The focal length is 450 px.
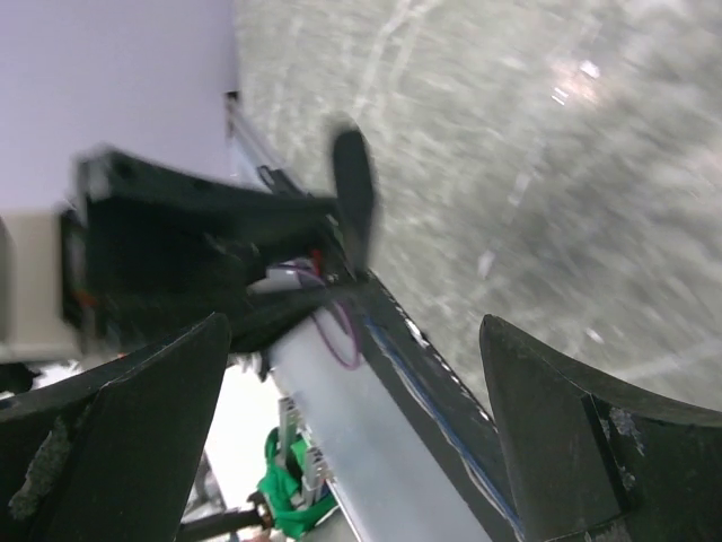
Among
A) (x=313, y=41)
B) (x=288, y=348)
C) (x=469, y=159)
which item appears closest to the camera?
(x=469, y=159)

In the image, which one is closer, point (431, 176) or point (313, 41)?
point (431, 176)

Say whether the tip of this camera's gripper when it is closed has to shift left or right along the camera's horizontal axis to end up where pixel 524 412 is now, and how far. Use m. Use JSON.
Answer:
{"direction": "right", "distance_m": 0.043}

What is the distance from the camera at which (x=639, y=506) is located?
64 millimetres

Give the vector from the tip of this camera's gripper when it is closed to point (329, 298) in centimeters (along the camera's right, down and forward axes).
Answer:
(-1.5, -0.3, 7.6)

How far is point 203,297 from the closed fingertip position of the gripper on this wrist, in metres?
0.078

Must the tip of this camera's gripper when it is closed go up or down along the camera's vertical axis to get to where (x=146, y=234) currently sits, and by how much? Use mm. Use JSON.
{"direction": "up", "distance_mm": 34}

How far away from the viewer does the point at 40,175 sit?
623mm

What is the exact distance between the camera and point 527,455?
10.4 centimetres

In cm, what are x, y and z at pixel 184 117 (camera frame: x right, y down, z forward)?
(-28.5, -23.2, 68.0)

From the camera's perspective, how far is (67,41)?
1.784 feet

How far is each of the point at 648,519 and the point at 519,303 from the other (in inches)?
9.50

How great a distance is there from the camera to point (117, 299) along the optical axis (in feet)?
0.564

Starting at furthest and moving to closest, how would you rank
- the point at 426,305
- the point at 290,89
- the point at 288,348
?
1. the point at 288,348
2. the point at 290,89
3. the point at 426,305

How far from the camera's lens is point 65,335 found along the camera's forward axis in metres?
0.180

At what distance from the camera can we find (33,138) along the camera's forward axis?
590 millimetres

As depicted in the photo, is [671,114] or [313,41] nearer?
[671,114]

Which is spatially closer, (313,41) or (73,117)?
(313,41)

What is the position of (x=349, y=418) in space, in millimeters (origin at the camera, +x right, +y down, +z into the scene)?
(-29, 217, 641)

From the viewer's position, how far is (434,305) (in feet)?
1.254

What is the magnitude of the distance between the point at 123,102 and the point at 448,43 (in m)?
0.529

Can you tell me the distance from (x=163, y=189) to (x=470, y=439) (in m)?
0.324

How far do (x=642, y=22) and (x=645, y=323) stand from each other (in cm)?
14.1

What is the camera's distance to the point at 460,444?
40.2 cm

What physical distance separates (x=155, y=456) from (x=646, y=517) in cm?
9.5

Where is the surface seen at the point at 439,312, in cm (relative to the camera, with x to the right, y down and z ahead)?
(6.0, 3.7, 37.8)

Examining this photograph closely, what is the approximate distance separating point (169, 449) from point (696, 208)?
22.0 cm
